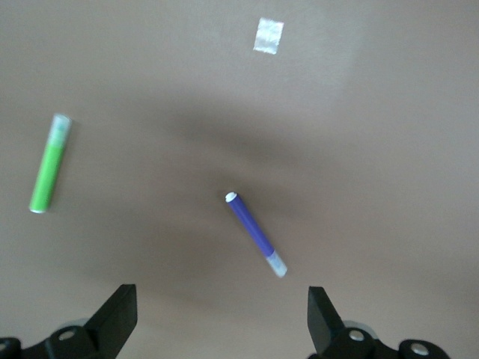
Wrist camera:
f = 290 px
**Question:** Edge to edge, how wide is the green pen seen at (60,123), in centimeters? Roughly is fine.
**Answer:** approx. 2 cm

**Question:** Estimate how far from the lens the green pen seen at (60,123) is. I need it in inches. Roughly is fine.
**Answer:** approx. 13 in

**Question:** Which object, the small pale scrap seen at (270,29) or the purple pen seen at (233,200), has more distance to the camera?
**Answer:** the purple pen

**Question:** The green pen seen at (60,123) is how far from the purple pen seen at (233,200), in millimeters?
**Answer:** approx. 217 mm

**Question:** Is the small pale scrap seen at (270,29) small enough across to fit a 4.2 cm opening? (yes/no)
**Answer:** yes

